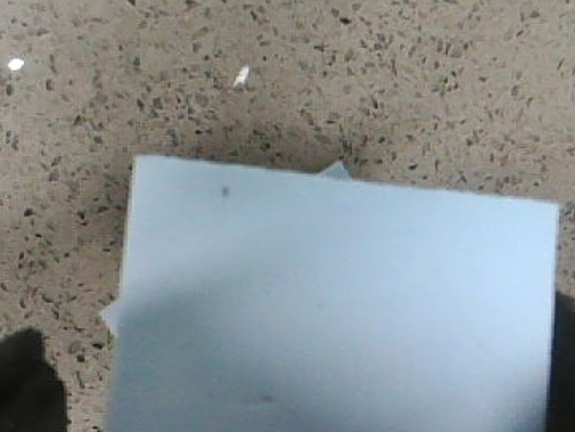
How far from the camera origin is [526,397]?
10.3 cm

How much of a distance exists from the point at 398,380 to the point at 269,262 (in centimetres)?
2.3

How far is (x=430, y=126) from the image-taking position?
0.228 meters

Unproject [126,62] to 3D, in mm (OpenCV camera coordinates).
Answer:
(-45, -43, 220)

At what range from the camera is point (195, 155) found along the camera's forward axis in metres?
0.220

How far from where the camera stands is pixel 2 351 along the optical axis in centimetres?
9.6

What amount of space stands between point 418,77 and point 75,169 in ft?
0.331

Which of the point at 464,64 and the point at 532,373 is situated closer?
the point at 532,373

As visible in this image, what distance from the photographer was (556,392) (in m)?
0.104

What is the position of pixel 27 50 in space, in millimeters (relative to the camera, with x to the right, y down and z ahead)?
(-71, -45, 218)

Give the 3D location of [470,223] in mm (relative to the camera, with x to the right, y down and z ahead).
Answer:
(25, 1, 105)

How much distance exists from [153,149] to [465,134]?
0.297ft

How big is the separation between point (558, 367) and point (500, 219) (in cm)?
2.1

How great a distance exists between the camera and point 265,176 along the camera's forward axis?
104 mm

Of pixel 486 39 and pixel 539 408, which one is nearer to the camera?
pixel 539 408

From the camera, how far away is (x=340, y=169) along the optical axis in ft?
0.733

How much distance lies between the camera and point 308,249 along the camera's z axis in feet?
0.340

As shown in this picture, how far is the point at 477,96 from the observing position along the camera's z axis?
9.05 inches

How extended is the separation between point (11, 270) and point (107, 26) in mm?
72

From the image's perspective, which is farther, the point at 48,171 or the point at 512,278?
the point at 48,171
